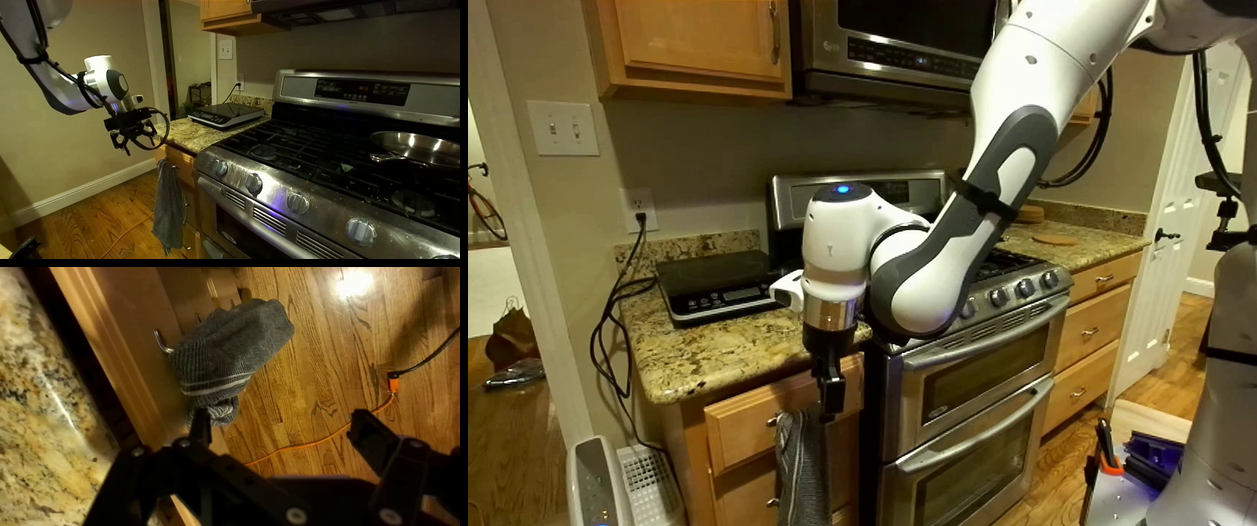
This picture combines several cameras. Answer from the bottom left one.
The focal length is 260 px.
Now determine: the grey towel at (230, 346) or pixel (442, 305), which is farther from the camera?
A: the grey towel at (230, 346)
B: pixel (442, 305)
B: pixel (442, 305)
From where the camera sits, does pixel (111, 312) lie nearer than pixel (327, 309)?
A: Yes
B: No
A: Yes
What's the distance to pixel (266, 425) from the camera position?
A: 77 centimetres
B: 49 centimetres
C: 120 centimetres
C: 120 centimetres
Estimate the distance that separates pixel (327, 309) and the grey towel at (230, 346).
A: 76 centimetres
B: 109 centimetres
A: 76 centimetres
What's the distance to pixel (243, 410) from the camera position?
A: 120 centimetres
B: 251 centimetres
C: 57 centimetres
A: 120 centimetres
